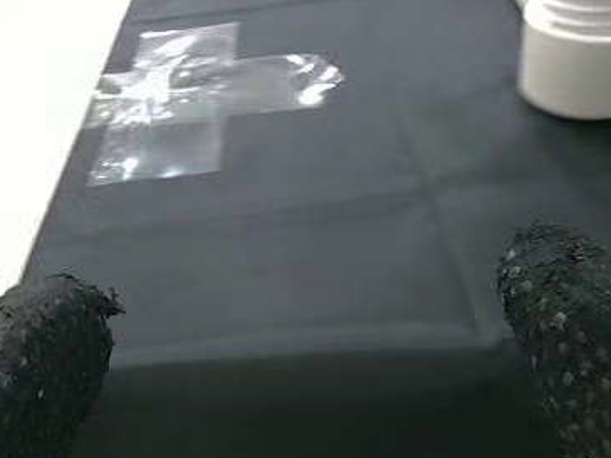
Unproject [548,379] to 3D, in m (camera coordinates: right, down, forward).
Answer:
(0.031, 0.019, 0.088)

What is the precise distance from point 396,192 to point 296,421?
0.094 meters

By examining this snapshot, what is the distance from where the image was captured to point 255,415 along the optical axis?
203 mm

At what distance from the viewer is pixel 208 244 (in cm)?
23.9

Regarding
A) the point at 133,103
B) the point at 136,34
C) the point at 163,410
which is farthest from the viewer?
the point at 136,34

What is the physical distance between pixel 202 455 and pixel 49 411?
14.2 centimetres

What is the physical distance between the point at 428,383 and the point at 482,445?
0.090 ft

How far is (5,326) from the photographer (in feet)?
0.244

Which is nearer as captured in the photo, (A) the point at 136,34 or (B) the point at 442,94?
(B) the point at 442,94

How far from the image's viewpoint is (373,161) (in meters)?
0.269

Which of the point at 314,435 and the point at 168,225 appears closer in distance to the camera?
the point at 314,435

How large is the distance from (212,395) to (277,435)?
2.4 centimetres

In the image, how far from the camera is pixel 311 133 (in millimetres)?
289

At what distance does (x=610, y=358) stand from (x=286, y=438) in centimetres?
14.5

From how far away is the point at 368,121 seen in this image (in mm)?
292

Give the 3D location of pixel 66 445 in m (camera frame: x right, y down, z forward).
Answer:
(-0.029, 0.026, 0.079)

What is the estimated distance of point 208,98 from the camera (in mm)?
320

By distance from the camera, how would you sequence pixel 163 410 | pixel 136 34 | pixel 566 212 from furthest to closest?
pixel 136 34 → pixel 566 212 → pixel 163 410

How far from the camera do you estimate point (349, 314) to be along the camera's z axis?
0.206 m

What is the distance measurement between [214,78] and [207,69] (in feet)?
0.033

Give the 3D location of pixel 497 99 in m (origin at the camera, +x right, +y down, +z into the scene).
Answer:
(0.081, -0.055, 0.294)

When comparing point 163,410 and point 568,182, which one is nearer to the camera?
point 163,410

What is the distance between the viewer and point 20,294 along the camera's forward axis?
8.3 cm
